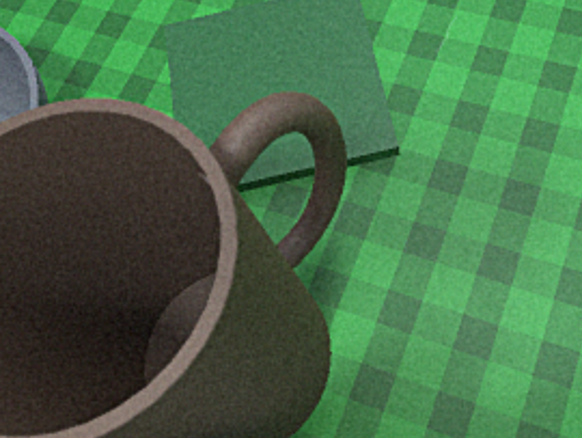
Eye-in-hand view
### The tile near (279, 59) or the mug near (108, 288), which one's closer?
the mug

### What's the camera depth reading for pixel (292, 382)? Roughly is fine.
about 16 cm

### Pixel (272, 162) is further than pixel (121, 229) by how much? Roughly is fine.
about 6 cm

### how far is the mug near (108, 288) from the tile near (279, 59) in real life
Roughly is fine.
about 12 cm

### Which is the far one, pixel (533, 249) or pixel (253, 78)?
pixel (253, 78)

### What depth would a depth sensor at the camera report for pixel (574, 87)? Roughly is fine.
about 22 cm

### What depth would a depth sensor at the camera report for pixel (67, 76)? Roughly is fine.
about 28 cm

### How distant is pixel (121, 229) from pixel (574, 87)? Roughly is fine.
about 18 cm

